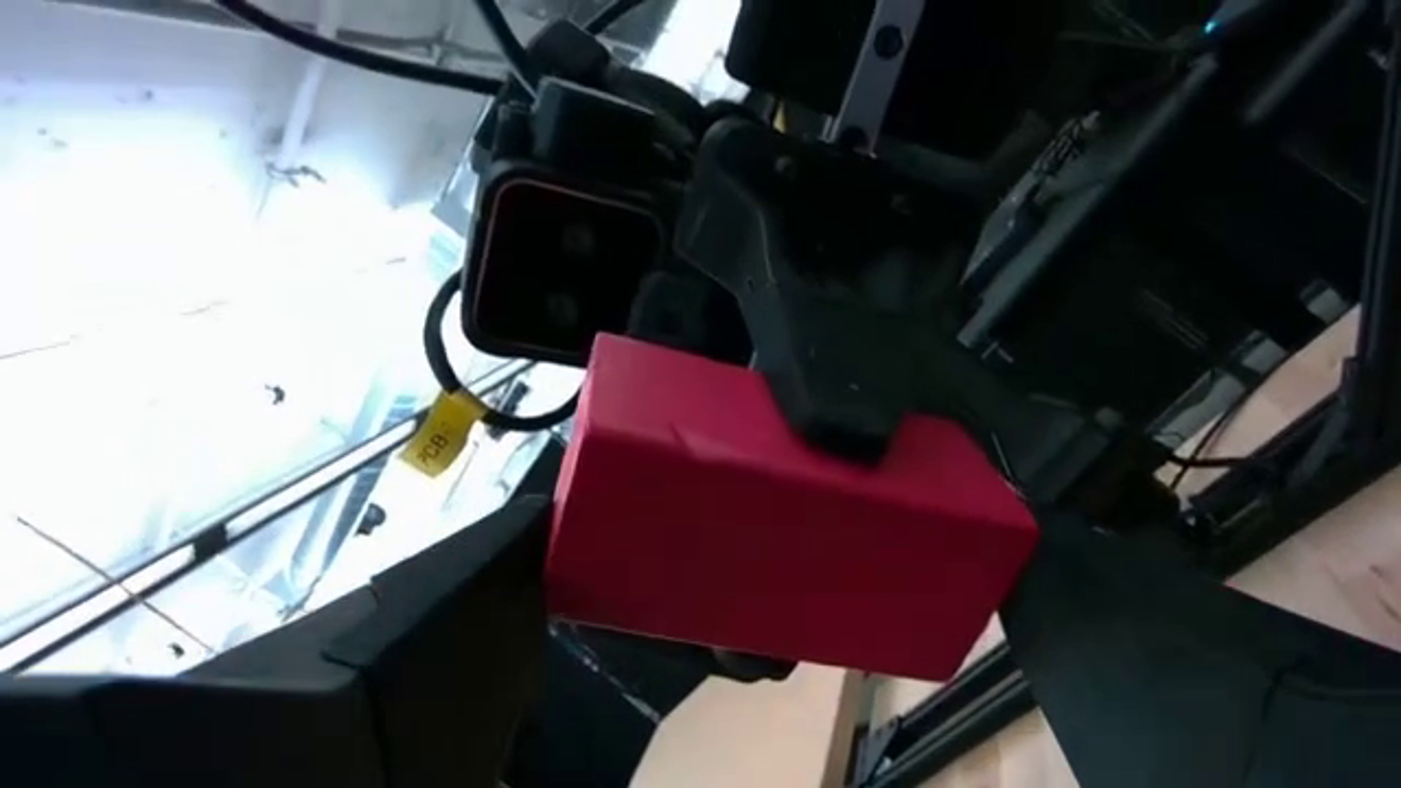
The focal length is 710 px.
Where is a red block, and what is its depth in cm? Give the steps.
Location: (747, 546)
Edge pixels: (564, 470), (1009, 584)
Size in the image = √((1009 − 564)² + (584 − 470)²) = 459 px
Physical size ≈ 5.9 cm
Distance = focal length × physical size ÷ size in the image = 710 × 5.9 ÷ 459 = 9.1 cm
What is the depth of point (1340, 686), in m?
0.055
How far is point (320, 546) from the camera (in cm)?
417.6
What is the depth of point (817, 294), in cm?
12.0
